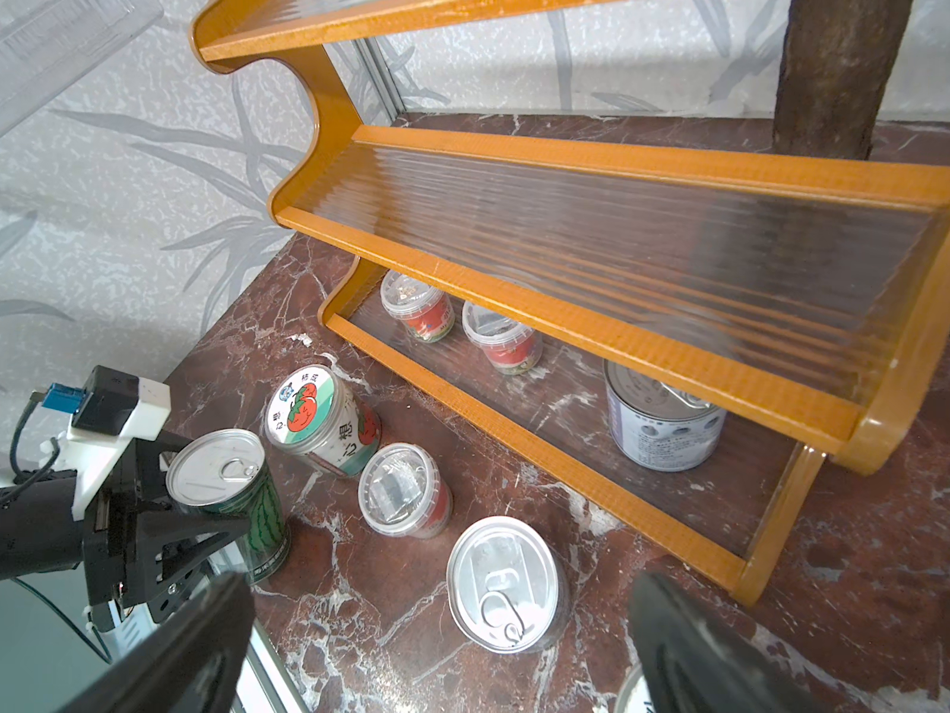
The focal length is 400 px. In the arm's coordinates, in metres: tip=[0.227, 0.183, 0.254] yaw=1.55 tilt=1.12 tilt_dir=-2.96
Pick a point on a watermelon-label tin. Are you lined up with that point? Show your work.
Watermelon-label tin: at (226, 488)
Going straight down, the gripper lands at: (578, 639)
Error right in the picture: about -0.241 m
Error up in the picture: about 0.093 m
Picture right, in the arm's axes = (cos(yaw), sin(yaw)) = (cos(1.55), sin(1.55)) = (0.021, 1.000)
Picture up, in the arm's axes = (-sin(yaw), cos(yaw)) = (-1.000, 0.021)
Move = error right * picture right + error up * picture up = -0.241 * (0.021, 1.000) + 0.093 * (-1.000, 0.021) = (-0.098, -0.239) m
Goal = tip + move = (0.227, 0.183) + (-0.098, -0.239) = (0.129, -0.056) m
Distance to move = sqrt((-0.098)^2 + (-0.239)^2) = 0.258 m
Lined up (within 0.02 m)? 0.258 >= 0.02, so no
